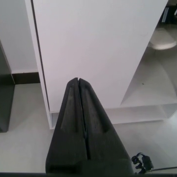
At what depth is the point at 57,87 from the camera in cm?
34.6

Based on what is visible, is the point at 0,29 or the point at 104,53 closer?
the point at 104,53

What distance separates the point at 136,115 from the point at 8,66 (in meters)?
0.46

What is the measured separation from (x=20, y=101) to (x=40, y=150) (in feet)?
0.65

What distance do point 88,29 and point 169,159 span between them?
0.45 metres

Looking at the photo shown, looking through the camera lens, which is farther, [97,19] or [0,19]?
[0,19]

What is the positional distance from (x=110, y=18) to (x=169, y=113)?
1.343 ft

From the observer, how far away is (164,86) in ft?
1.68

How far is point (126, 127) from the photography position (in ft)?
1.78

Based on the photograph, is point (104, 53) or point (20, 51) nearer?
point (104, 53)

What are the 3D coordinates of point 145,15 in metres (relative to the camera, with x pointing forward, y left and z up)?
(0.259, -0.085, 0.110)

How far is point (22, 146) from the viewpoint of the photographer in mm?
456

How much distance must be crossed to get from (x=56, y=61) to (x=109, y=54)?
9.7 centimetres

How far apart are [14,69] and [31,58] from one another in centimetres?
8.1

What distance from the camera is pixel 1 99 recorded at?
1.454 ft

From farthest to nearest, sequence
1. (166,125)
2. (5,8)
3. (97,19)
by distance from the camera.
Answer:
(166,125)
(5,8)
(97,19)

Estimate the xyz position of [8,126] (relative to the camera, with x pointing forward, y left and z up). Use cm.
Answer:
(48.6, 25.8, -12.2)

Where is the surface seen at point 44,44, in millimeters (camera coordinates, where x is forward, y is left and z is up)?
(261, 73, 72)

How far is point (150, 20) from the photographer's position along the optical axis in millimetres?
267

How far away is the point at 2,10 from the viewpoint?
0.40 meters

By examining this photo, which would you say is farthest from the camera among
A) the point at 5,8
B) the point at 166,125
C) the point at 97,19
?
the point at 166,125

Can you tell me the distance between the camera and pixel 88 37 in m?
0.27

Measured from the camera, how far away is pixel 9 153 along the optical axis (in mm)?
438
